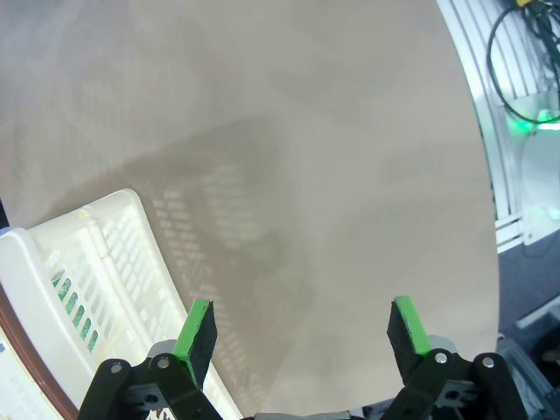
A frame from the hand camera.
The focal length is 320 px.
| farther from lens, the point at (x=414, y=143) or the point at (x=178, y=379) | point at (x=414, y=143) |
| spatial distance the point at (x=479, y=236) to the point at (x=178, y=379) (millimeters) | 333 |
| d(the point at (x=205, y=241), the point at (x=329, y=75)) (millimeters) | 204 |
